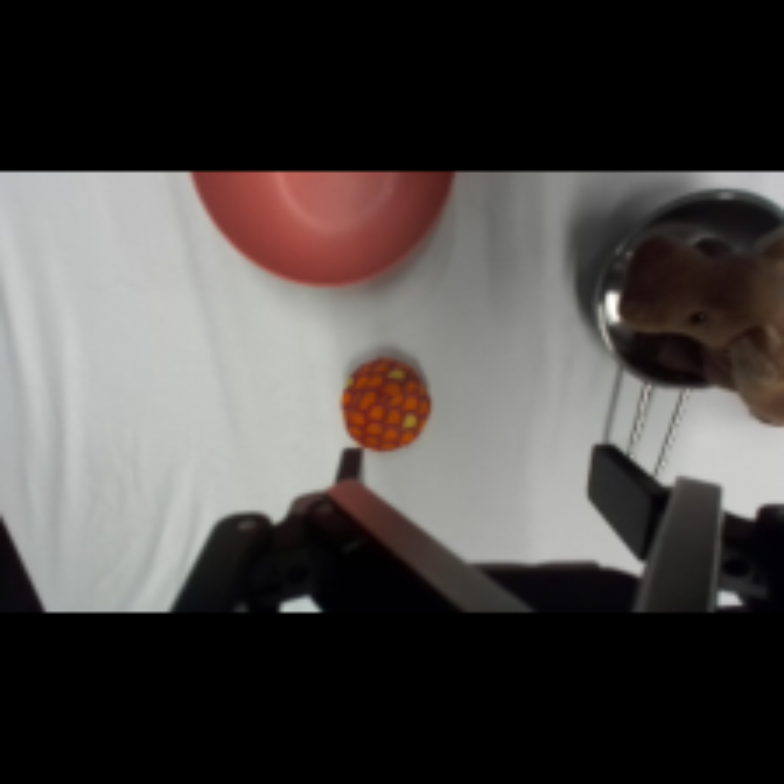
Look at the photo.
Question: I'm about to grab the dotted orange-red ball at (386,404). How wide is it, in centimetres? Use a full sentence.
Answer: Side to side, the width of the dotted orange-red ball at (386,404) is about 6.6 centimetres.

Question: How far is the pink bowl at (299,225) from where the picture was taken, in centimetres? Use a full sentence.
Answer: The camera sees the pink bowl at (299,225) at a depth of 32.8 centimetres.

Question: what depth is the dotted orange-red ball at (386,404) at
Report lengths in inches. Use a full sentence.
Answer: The z-distance from the camera to the dotted orange-red ball at (386,404) is 12.8 inches.

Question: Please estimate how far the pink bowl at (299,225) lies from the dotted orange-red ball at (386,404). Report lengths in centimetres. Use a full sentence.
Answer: The direct distance between the pink bowl at (299,225) and the dotted orange-red ball at (386,404) works out to 15.5 centimetres.

